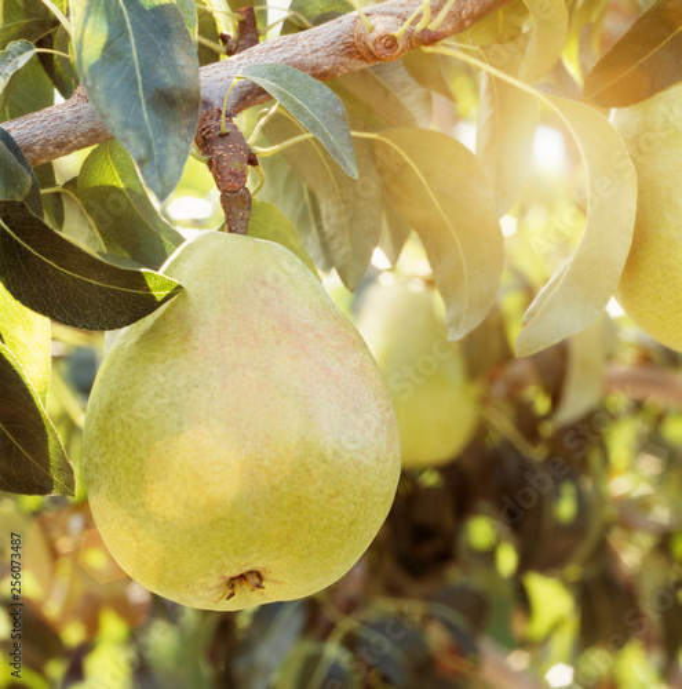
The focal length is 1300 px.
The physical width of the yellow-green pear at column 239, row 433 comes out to seventy-four millimetres.
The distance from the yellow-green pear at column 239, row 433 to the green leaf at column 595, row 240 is one hundred twelve millimetres.
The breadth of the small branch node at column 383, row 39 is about twelve millimetres.
